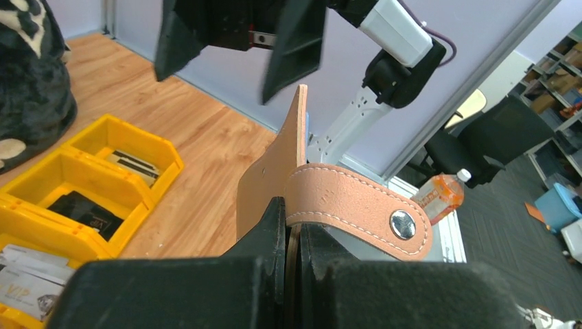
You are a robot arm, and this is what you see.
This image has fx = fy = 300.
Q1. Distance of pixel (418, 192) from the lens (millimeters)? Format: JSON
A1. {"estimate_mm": 888}

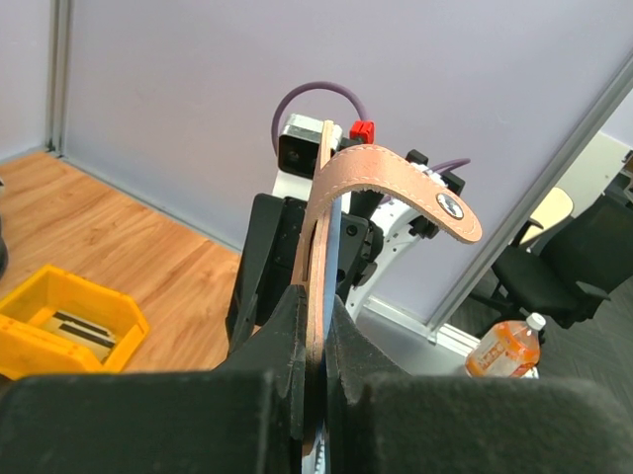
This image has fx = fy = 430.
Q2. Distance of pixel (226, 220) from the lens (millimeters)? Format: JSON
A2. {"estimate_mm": 1037}

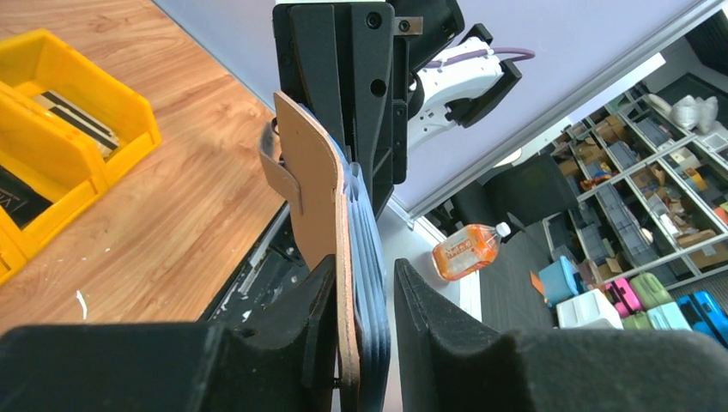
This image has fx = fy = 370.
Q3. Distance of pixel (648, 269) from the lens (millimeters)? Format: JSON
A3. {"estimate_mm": 3727}

